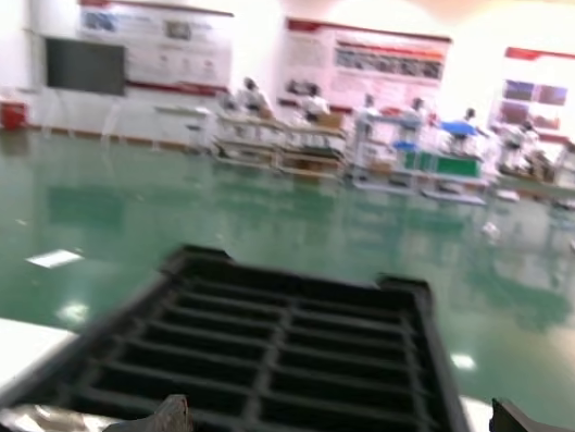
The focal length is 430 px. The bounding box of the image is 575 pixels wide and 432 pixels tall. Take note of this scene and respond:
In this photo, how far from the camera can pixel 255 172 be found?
6.64 m

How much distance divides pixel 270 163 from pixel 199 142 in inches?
49.62

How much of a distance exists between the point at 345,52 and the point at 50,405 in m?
6.57

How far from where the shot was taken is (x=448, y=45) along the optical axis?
6.01 meters

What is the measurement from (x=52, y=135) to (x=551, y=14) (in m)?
7.83

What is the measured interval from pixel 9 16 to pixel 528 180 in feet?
24.62

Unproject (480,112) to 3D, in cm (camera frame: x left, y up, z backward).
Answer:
(-283.4, 151.5, -608.7)

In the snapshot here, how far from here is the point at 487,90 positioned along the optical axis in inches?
237.08

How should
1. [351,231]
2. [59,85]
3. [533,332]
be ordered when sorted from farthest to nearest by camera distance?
[59,85]
[351,231]
[533,332]

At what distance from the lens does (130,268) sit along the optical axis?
2758 mm

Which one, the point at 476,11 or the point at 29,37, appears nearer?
the point at 476,11

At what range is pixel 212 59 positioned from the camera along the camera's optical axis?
21.588 ft

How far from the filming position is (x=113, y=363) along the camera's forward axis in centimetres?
38.3

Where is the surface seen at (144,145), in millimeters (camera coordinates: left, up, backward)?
(2313, 1141, -7049)

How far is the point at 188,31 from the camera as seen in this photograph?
6.56 m

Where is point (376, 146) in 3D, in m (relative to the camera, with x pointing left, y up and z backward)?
(-1.290, 1.004, -6.115)

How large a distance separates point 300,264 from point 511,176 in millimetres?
3407

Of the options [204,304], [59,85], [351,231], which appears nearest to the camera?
[204,304]

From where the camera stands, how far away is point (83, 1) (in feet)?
22.16

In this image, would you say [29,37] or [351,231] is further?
[29,37]

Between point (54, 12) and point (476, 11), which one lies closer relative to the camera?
point (476, 11)

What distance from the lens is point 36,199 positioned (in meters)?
3.97

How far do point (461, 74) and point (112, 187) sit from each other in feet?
16.18
